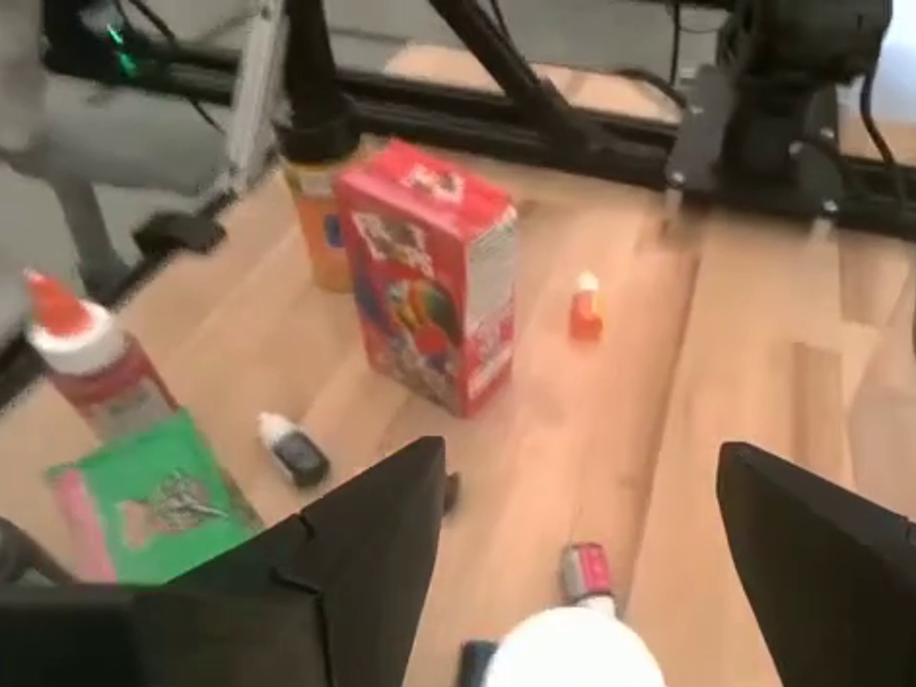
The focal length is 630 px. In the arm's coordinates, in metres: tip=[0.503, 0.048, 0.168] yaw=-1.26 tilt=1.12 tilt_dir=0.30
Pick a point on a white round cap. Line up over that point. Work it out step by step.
White round cap: pixel (580, 658)
Going straight down, the gripper lands at: (566, 623)
Gap right in the image ≈ 0.004 m
Gap up in the image ≈ -0.008 m
Image right, in the arm's axes = (cos(yaw), sin(yaw)) = (cos(-1.26), sin(-1.26)) = (0.306, -0.952)
Image up, in the arm's axes = (-sin(yaw), cos(yaw)) = (0.952, 0.306)
Move = gap right · image right + gap up · image up = 0.004 · (0.306, -0.952) + (-0.008) · (0.952, 0.306) = (-0.006, -0.006) m
Goal = tip + move = (0.503, 0.048) + (-0.006, -0.006) = (0.497, 0.042) m
Length of the move = √((-0.006)² + (-0.006)²) = 0.008 m
Already lined up (within 0.02 m)? 0.008 < 0.02, so yes
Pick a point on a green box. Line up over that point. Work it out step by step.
Green box: pixel (140, 495)
Going straight down, the gripper lands at: (566, 623)
Gap right in the image ≈ -0.112 m
Gap up in the image ≈ 0.023 m
Image right, in the arm's axes = (cos(yaw), sin(yaw)) = (cos(-1.26), sin(-1.26)) = (0.306, -0.952)
Image up, in the arm's axes = (-sin(yaw), cos(yaw)) = (0.952, 0.306)
Move = gap right · image right + gap up · image up = -0.112 · (0.306, -0.952) + 0.023 · (0.952, 0.306) = (-0.012, 0.114) m
Goal = tip + move = (0.503, 0.048) + (-0.012, 0.114) = (0.491, 0.162) m
Length of the move = √((-0.012)² + 0.114²) = 0.115 m
Already lined up (within 0.02 m)? 0.115 ≥ 0.02, so no
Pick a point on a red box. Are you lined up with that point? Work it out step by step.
Red box: pixel (436, 273)
Going straight down, the gripper lands at: (566, 623)
Gap right in the image ≈ -0.052 m
Gap up in the image ≈ 0.152 m
Image right, in the arm's axes = (cos(yaw), sin(yaw)) = (cos(-1.26), sin(-1.26)) = (0.306, -0.952)
Image up, in the arm's axes = (-sin(yaw), cos(yaw)) = (0.952, 0.306)
Move = gap right · image right + gap up · image up = -0.052 · (0.306, -0.952) + 0.152 · (0.952, 0.306) = (0.129, 0.096) m
Goal = tip + move = (0.503, 0.048) + (0.129, 0.096) = (0.632, 0.144) m
Length of the move = √(0.129² + 0.096²) = 0.161 m
Lined up (within 0.02 m)? 0.161 ≥ 0.02, so no
